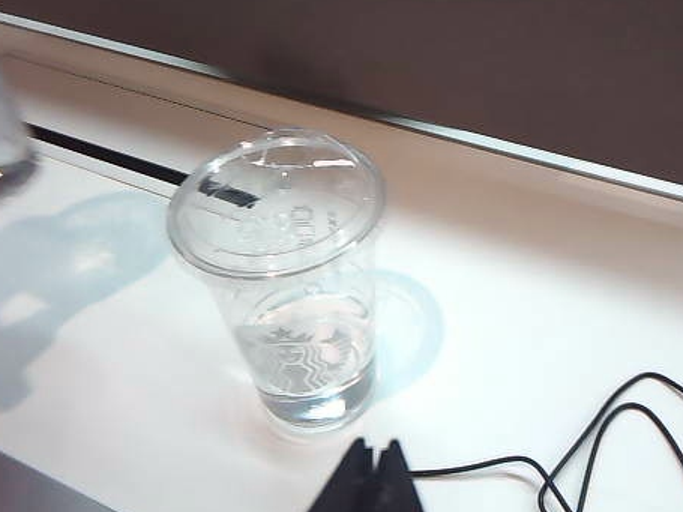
Q: Compute the depth of the cup at pixel (273, 219) in camera coordinates. Use centimeters. Number only.
A: 29.7
Q: how far is the cup at pixel (273, 219) off the gripper centerline, left or right in centimeters?
A: left: 6.9
